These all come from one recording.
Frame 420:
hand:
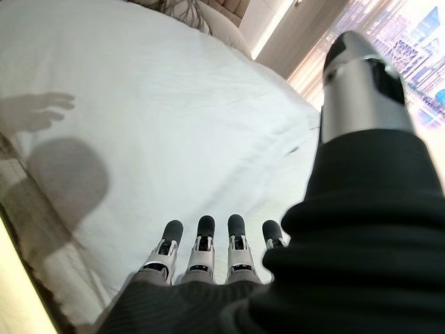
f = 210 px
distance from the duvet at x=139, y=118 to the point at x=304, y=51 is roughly 3.185 m
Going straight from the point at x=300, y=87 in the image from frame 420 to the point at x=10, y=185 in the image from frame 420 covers 3.410 m.
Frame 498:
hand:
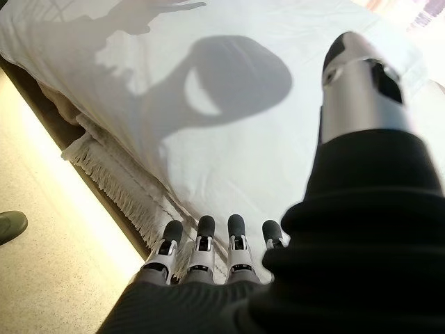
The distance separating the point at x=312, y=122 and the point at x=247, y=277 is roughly 0.255 m.
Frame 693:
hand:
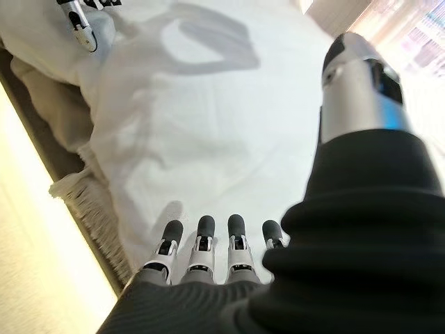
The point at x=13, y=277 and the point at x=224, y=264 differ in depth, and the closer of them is the point at x=224, y=264.
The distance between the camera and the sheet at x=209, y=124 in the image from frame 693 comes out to 0.230 m.
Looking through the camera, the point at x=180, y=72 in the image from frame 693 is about 0.238 m away.
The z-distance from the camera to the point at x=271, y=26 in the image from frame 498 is 0.312 m.
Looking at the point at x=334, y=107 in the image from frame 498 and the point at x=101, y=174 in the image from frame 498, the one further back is the point at x=101, y=174 in the image from frame 498.
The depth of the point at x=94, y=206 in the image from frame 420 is 0.325 m.
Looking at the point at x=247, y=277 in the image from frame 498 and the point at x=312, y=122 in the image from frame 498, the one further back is the point at x=312, y=122 in the image from frame 498.
